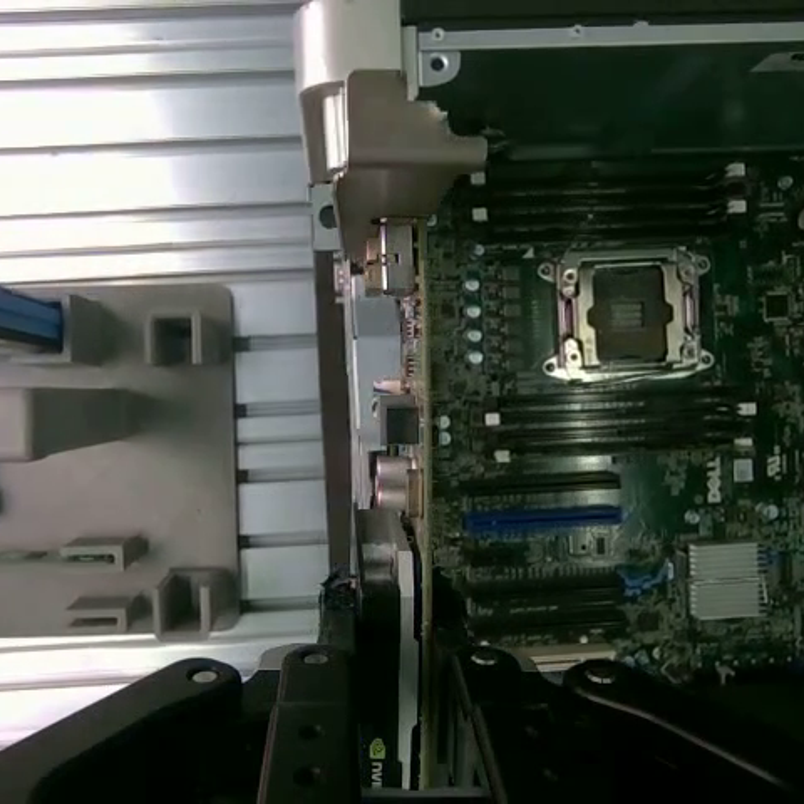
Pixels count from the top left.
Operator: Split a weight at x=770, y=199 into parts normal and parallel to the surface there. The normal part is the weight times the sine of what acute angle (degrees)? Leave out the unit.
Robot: 89
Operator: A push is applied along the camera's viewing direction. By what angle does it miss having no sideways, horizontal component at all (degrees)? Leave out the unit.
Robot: 5
